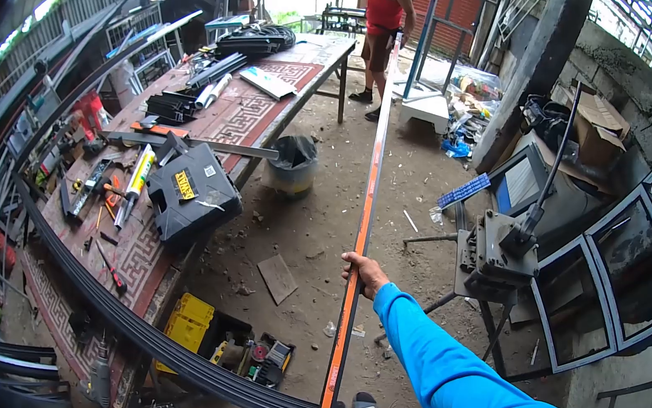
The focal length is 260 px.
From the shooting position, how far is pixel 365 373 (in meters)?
1.072

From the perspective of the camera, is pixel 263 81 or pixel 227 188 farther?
pixel 263 81

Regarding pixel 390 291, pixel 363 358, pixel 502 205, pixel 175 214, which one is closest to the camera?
pixel 390 291

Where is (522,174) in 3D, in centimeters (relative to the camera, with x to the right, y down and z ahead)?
(121.4, -19.4, 124.1)

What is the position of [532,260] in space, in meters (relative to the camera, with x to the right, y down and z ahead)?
(0.710, 0.191, 0.657)

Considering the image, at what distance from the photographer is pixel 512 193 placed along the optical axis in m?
1.370

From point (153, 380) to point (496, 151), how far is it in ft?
7.873

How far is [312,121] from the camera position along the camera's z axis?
224.0 cm

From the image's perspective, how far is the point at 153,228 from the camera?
715 mm

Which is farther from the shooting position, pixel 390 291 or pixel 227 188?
pixel 227 188

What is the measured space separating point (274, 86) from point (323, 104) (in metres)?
1.257

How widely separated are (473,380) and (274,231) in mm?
1459

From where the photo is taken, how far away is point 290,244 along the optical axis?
5.057 ft

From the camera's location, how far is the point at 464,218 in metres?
1.564

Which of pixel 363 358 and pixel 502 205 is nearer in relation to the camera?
pixel 363 358

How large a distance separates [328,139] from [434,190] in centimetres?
94.1

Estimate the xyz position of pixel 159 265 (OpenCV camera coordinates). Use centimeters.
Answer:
(-51.1, 18.0, 64.5)

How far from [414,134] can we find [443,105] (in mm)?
459

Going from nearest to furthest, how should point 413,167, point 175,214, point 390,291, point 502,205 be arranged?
point 390,291, point 175,214, point 502,205, point 413,167

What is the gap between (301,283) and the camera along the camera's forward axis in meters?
1.399

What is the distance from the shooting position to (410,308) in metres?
0.440

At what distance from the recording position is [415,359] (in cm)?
34.2

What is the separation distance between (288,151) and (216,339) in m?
1.174
